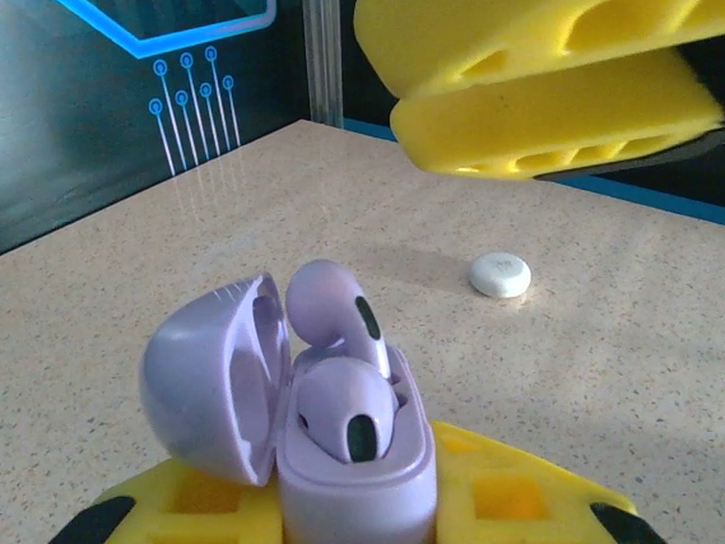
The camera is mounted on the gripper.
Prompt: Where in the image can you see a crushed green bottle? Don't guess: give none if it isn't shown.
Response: none

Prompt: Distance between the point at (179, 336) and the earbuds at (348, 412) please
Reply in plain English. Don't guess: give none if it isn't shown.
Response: The distance of the point at (179, 336) from the earbuds at (348, 412) is about 23 mm.

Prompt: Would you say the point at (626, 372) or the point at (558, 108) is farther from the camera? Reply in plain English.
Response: Comparing how far the point at (626, 372) and the point at (558, 108) are from the camera, the farther is the point at (626, 372).

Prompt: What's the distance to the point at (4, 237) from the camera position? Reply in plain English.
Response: Seen from the camera, the point at (4, 237) lies at a depth of 475 mm.

